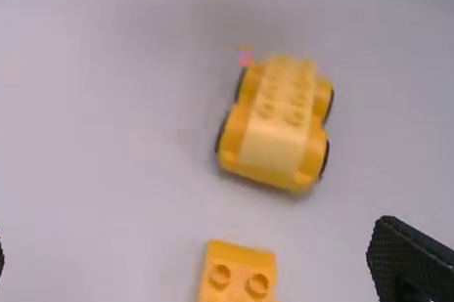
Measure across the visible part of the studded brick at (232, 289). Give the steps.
True size ≈ 3.3 cm
Opposite edges: (199, 284), (275, 297)
Apparent size = √((275 - 199)² + (297 - 284)²) = 77 px
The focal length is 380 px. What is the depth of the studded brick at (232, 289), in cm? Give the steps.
Depth = focal length × true size / apparent size = 380 × 3.3 / 77 = 16.3 cm
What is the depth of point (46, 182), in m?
0.22
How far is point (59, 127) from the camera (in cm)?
24.9
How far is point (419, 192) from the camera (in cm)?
22.8
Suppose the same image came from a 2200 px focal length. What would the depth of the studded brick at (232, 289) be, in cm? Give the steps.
Depth = focal length × true size / apparent size = 2200 × 3.3 / 77 = 94.3 cm
